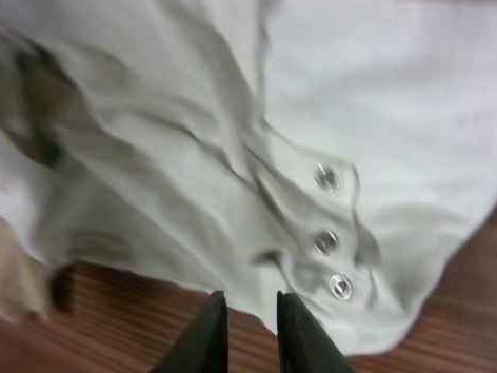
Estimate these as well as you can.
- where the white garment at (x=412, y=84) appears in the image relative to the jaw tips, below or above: Above.
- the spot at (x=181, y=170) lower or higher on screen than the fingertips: Higher.
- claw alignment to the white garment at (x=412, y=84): 5.6 cm to the right, 5.1 cm up.
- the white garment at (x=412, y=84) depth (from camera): 12.7 cm.
